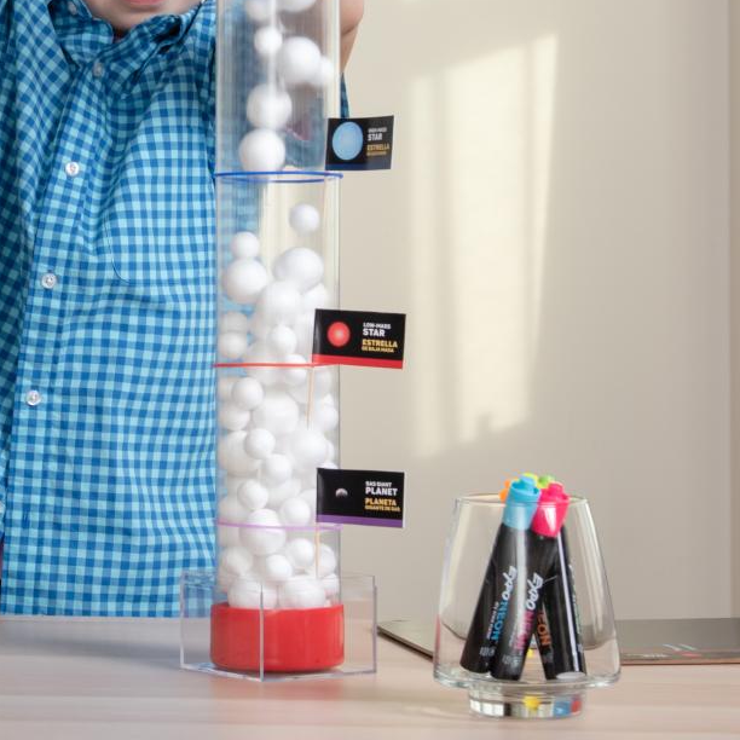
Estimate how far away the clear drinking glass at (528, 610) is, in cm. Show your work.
Opposite edges: (526, 474), (526, 718)
Physical span across the view ≈ 15.4 cm
Span in pixels = 718 - 474 = 244 px
Focal length ≈ 4610 px
Distance from the camera = focal length × physical span / span in pixels = 4610 × 15.4 / 244 = 291.0 cm
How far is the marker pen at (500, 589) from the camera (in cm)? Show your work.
Opposite edges: (535, 479), (486, 675)
Physical span across the view ≈ 12.7 cm
Span in pixels = √((535 - 486)² + (675 - 479)²) = 202 px
Distance from the camera = focal length × physical span / span in pixels = 4610 × 12.7 / 202 = 289.8 cm
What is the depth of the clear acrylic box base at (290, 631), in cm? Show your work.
Opposite edges: (178, 624), (376, 629)
Physical span across the view ≈ 12.8 cm
Span in pixels = √((376 - 178)² + (629 - 624)²) = 198 px
Distance from the camera = focal length × physical span / span in pixels = 4610 × 12.8 / 198 = 298.0 cm
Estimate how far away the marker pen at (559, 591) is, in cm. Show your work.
Opposite edges: (544, 478), (561, 679)
Physical span across the view ≈ 12.7 cm
Span in pixels = √((561 - 544)² + (679 - 478)²) = 202 px
Distance from the camera = focal length × physical span / span in pixels = 4610 × 12.7 / 202 = 289.8 cm
